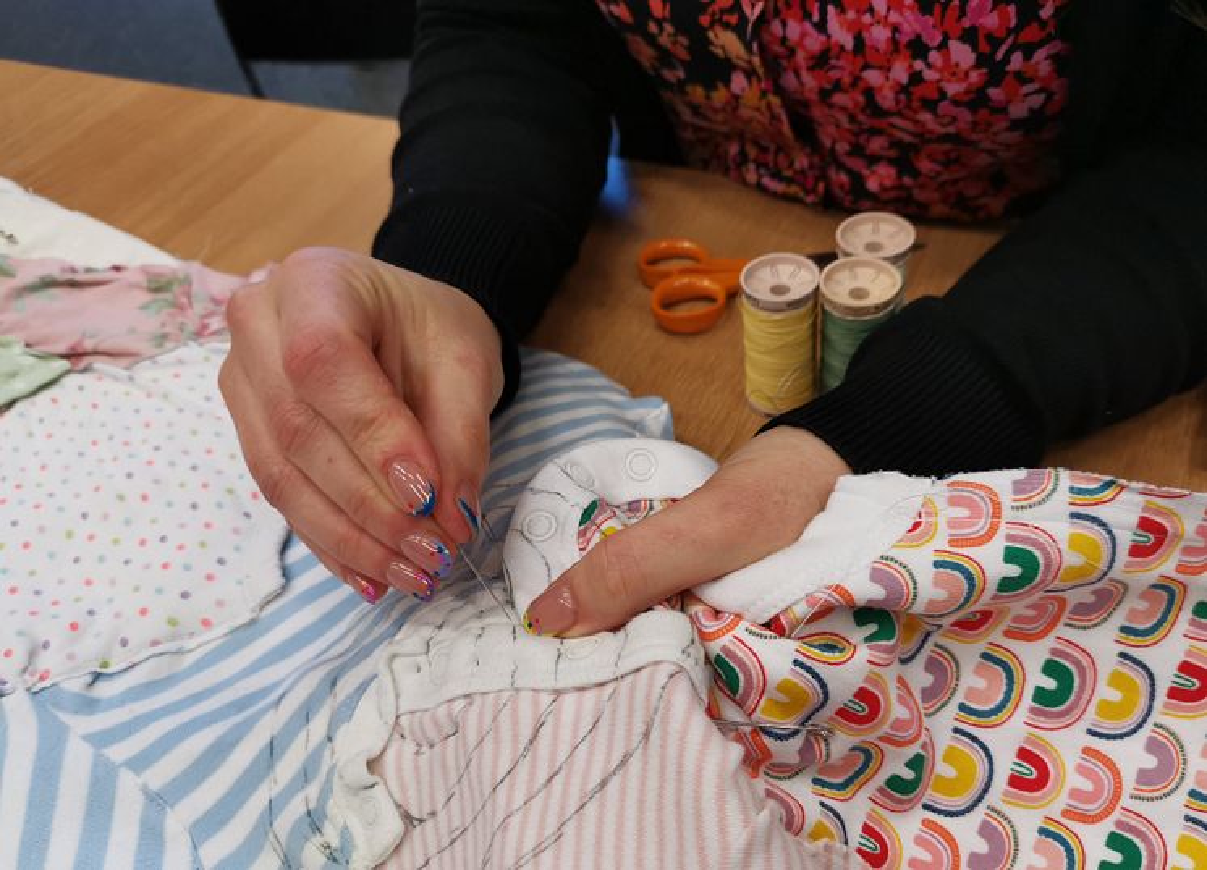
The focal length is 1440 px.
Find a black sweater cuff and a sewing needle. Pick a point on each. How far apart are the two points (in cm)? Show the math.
Black sweater cuff: at (924, 401), depth: about 45.3 cm
Sewing needle: at (487, 587), depth: about 43.7 cm
Difference across the image: about 14.7 cm
Depth difference = 45.3 - 43.7 = 1.6 cm
Total distance = sqrt(difference across the image^2 + depth difference^2) = sqrt(14.7^2 + 1.6^2) = 14.8 cm
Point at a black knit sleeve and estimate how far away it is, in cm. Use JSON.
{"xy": [1047, 316], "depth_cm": 46.5}
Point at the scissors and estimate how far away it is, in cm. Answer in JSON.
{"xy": [693, 282], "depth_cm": 55.6}
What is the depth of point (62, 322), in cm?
55.2
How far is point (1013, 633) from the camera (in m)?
0.402
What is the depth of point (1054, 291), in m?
0.468
